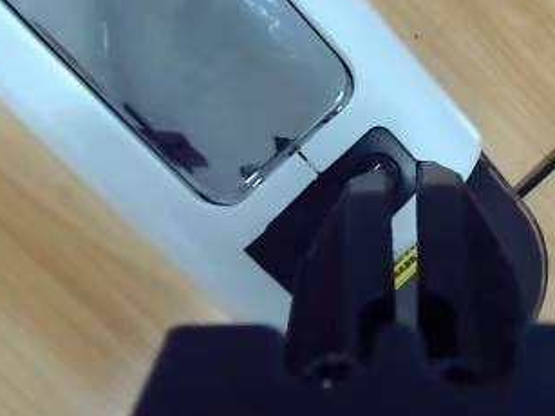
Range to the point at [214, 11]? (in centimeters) 13.8 cm.
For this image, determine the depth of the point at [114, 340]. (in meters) 0.364 m.
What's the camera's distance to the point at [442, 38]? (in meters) 0.345 m.
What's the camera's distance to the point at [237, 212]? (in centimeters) 14.1 cm.
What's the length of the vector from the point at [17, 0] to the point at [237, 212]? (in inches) 2.7 in.
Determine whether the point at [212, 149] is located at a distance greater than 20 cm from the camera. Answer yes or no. No.
